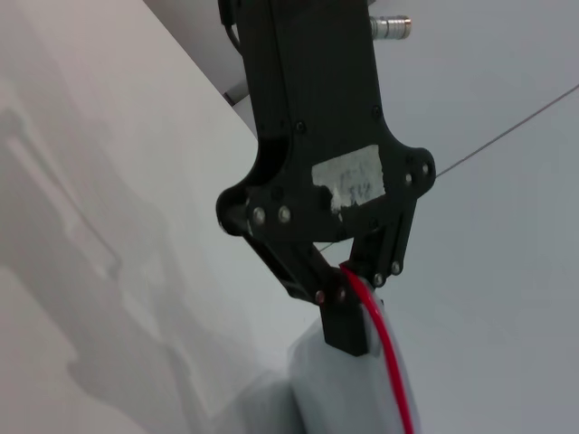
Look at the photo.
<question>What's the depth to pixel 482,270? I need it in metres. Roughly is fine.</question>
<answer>approximately 0.54 metres</answer>
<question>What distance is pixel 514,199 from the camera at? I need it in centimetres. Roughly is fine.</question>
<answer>approximately 56 centimetres</answer>
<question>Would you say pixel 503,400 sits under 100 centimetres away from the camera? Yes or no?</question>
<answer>yes</answer>
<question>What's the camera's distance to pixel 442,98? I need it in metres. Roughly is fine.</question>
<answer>approximately 0.67 metres</answer>
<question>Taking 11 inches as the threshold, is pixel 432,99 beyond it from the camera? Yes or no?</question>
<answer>yes</answer>
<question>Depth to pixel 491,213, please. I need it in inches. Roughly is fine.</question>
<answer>approximately 22 inches</answer>
